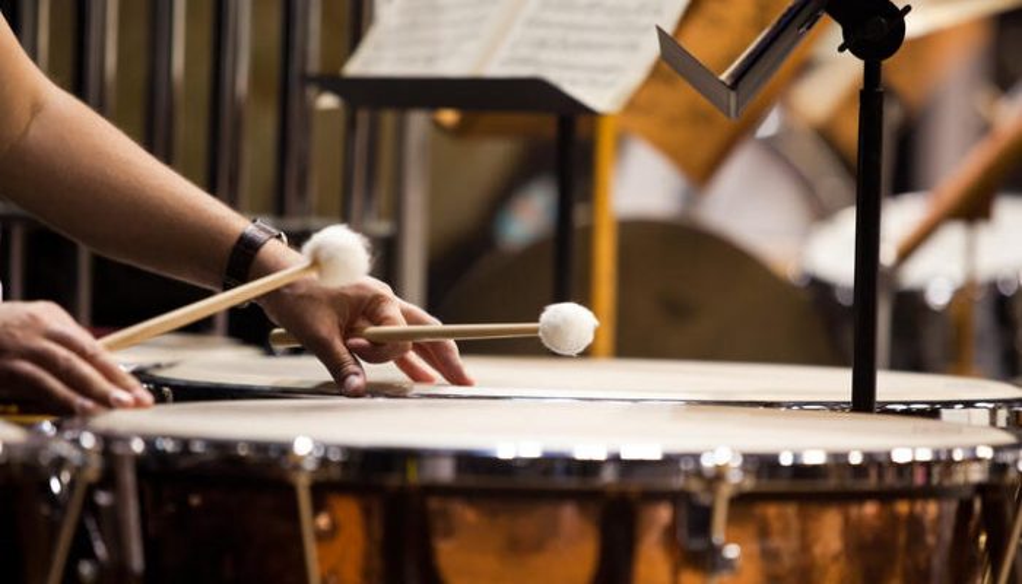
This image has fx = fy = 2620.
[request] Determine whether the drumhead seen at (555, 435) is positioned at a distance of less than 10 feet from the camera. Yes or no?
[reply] yes
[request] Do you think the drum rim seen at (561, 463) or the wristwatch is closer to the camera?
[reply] the drum rim
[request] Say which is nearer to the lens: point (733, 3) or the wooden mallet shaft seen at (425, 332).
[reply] the wooden mallet shaft seen at (425, 332)
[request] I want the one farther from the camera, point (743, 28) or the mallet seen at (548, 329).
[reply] point (743, 28)
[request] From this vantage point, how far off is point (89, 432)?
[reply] about 6.0 feet
